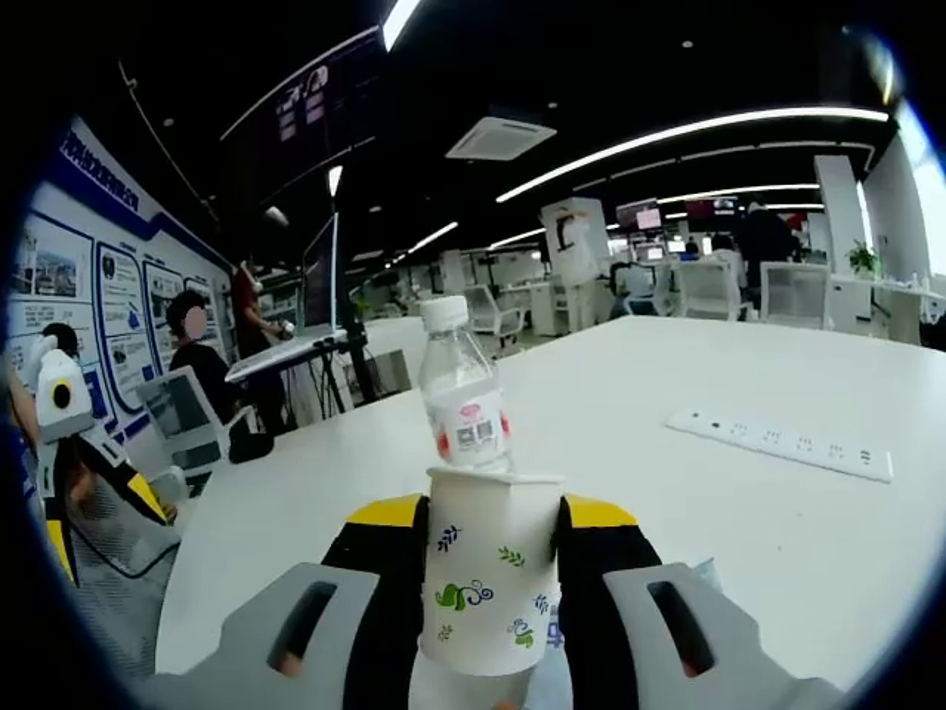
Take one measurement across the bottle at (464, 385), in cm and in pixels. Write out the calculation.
True span: about 5.2 cm
Edges: (423, 395), (497, 378)
Apparent span = sqrt((497 - 423)^2 + (395 - 378)^2) = 76 px
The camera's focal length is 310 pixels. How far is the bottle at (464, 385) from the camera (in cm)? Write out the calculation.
Depth = focal length * true span / apparent span = 310 * 5.2 / 76 = 21.2 cm
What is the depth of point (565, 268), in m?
3.258
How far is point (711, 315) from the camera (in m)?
1.887
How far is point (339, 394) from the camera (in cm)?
151.7
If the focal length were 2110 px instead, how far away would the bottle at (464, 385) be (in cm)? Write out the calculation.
Depth = focal length * true span / apparent span = 2110 * 5.2 / 76 = 144.4 cm
